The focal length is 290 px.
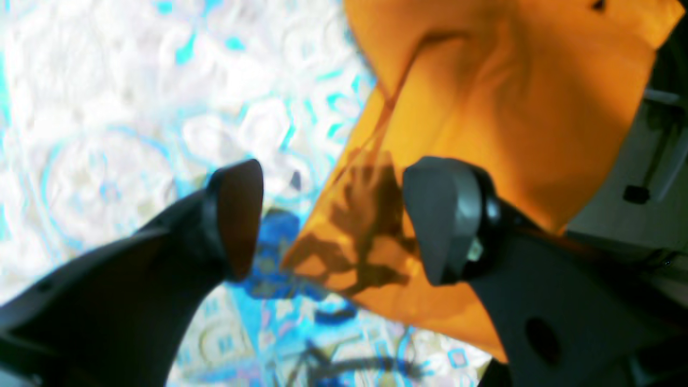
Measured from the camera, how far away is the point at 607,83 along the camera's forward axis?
0.185 metres

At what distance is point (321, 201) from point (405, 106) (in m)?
0.081

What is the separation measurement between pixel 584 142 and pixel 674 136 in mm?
1536

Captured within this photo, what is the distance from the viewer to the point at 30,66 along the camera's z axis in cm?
17.5

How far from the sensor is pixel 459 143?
19.2 centimetres

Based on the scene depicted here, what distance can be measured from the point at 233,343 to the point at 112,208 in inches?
4.71

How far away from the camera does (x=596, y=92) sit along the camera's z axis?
186 millimetres

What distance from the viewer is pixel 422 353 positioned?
21.1 cm

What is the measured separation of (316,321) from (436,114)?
0.525 feet

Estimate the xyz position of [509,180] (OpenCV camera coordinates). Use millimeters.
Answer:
(105, -10, 191)

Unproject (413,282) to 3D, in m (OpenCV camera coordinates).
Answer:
(0.043, 0.058, 0.196)

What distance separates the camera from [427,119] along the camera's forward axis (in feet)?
0.591

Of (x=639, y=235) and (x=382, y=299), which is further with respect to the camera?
(x=639, y=235)

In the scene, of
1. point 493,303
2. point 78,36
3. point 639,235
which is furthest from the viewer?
point 639,235

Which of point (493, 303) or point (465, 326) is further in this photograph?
point (465, 326)

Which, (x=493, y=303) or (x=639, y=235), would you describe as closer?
(x=493, y=303)

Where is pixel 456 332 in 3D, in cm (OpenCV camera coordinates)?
(7.3, 9.3, 19.9)

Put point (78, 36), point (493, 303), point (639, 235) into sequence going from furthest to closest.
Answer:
1. point (639, 235)
2. point (78, 36)
3. point (493, 303)

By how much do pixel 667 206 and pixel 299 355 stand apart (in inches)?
66.77

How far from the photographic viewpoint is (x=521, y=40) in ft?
0.612

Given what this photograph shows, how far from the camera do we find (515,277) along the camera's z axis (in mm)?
69

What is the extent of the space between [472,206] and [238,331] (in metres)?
0.190

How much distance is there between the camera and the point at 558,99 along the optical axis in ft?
0.616
